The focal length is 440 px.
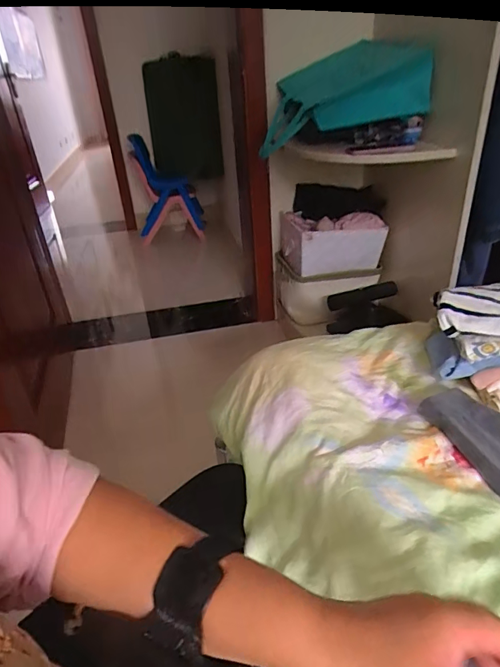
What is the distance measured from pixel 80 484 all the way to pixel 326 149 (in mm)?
1168

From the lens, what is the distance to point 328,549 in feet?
1.40

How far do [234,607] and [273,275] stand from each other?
147.3 centimetres

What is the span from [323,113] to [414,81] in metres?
0.23

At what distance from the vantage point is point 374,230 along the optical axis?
1.44 m

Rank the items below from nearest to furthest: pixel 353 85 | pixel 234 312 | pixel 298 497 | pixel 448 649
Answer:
pixel 448 649, pixel 298 497, pixel 353 85, pixel 234 312

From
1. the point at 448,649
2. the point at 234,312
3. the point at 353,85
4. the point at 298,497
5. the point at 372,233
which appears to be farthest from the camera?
the point at 234,312

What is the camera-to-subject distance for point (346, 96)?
105.0 centimetres

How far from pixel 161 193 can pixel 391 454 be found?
2340 mm

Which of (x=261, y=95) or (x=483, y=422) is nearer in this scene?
(x=483, y=422)

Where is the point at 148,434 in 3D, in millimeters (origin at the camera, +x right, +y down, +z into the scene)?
(-463, 461, 2014)

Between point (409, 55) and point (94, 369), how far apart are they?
1527mm

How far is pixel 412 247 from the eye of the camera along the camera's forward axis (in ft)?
4.76

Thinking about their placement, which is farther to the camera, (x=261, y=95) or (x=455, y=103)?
(x=261, y=95)

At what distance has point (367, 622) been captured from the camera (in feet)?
0.82

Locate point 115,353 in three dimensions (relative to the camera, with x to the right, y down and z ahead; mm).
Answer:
(-553, 81, 1803)

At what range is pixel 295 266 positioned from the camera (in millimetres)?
1436

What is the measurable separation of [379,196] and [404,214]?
0.15m

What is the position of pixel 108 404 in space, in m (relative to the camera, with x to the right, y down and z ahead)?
(-0.627, 0.314, 1.947)

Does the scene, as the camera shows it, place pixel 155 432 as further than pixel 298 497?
Yes

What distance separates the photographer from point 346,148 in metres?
1.22

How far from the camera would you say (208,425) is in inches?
79.13

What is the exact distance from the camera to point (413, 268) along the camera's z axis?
1.44m
